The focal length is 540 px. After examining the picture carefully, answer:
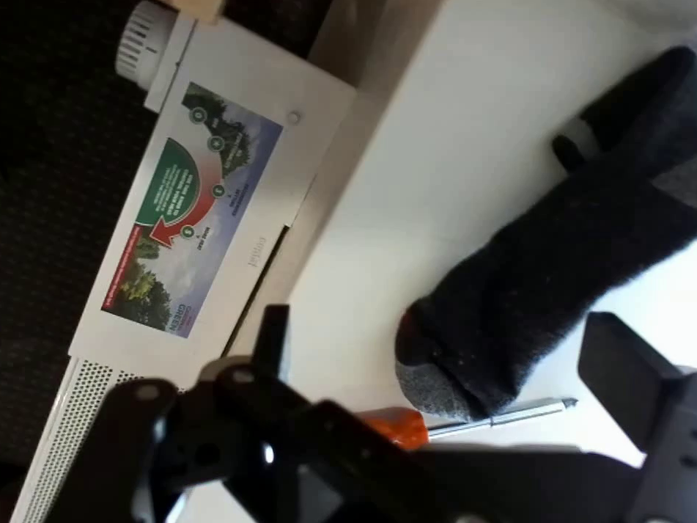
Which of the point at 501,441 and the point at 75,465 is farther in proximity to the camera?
the point at 501,441

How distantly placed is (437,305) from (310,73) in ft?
0.709

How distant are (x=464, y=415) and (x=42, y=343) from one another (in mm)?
1090

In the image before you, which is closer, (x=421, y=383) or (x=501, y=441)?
(x=421, y=383)

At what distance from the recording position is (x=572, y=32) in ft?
0.839

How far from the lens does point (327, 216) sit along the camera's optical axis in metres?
0.283

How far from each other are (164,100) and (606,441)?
390 mm

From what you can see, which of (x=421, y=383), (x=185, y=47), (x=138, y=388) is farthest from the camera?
(x=185, y=47)

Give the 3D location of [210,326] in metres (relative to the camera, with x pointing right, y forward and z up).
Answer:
(-0.121, 0.472, -0.057)

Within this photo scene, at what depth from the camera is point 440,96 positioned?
0.259m

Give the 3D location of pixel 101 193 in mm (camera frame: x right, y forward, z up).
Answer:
(-469, 1017, 130)

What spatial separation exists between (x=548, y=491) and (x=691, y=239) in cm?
15.7

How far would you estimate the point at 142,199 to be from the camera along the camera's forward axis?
421 mm

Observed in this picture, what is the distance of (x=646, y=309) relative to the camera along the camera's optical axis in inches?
12.57

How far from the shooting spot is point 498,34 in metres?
0.252

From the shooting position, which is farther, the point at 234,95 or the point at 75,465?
the point at 234,95

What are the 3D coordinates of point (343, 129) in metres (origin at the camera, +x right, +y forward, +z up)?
(-0.004, 0.392, 0.096)

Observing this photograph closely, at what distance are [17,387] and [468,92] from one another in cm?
122.8

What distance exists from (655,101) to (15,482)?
4.627 feet

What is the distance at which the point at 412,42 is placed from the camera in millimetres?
264

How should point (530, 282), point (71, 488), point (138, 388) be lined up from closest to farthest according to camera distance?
point (71, 488) → point (138, 388) → point (530, 282)

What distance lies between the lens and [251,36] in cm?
38.9

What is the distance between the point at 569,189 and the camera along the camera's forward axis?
251mm
